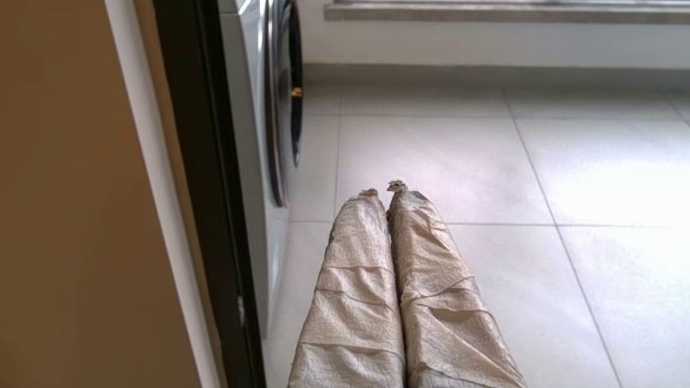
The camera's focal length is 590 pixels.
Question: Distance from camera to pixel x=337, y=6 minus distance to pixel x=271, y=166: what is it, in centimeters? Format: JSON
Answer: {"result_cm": 125}

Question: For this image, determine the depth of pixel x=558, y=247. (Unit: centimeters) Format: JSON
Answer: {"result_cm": 160}

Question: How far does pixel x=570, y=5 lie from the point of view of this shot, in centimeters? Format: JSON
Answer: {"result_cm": 244}

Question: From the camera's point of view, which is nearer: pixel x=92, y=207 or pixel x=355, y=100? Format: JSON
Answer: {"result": "pixel x=92, y=207"}

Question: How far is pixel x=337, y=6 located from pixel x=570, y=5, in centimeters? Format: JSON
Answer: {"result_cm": 94}

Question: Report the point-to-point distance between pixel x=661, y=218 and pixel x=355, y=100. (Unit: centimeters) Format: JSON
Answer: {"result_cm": 109}

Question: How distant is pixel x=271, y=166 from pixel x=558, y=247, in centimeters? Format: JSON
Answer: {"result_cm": 87}

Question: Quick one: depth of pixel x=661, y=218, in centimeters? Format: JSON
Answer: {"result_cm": 172}

